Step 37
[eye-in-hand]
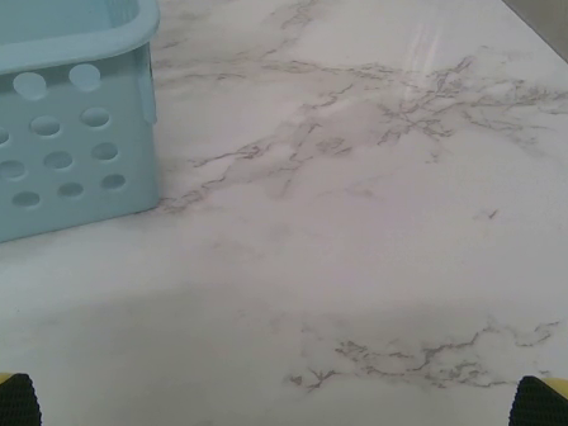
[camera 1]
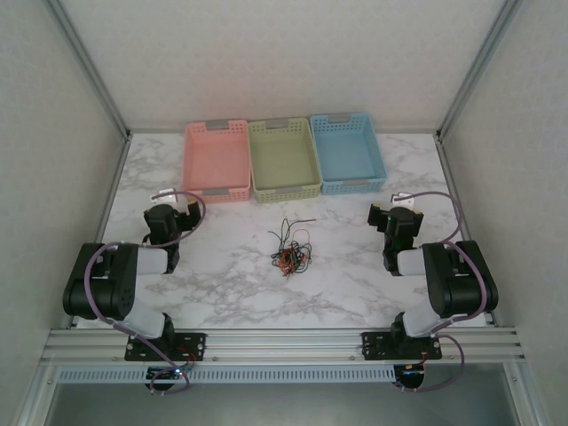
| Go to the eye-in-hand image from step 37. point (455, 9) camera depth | 31.8 cm. |
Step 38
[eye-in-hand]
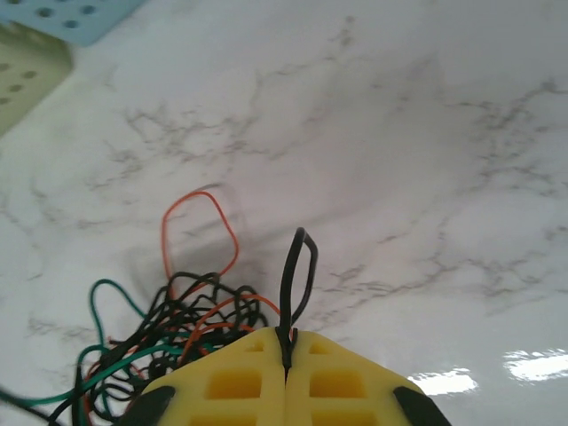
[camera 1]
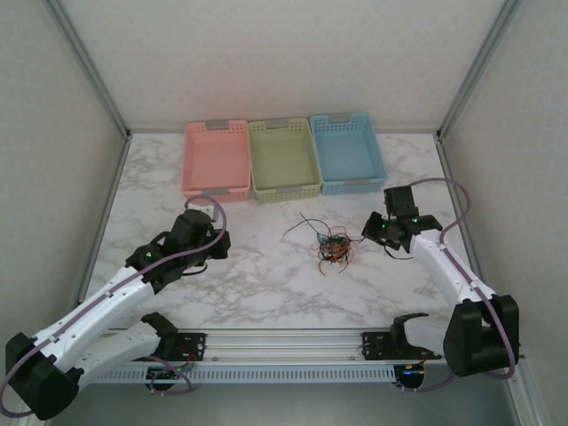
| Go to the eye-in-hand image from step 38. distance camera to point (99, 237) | 23.6 cm. |
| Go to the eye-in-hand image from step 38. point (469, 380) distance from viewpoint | 16.3 cm. |
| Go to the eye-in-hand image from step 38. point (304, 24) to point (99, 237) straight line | 18.5 cm. |
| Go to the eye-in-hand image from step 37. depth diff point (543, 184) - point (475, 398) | 6.4 cm. |
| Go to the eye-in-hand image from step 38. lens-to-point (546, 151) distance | 14.7 cm. |
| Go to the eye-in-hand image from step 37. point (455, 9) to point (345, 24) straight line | 7.7 cm. |
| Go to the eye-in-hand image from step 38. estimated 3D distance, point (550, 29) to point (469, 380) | 15.7 cm. |
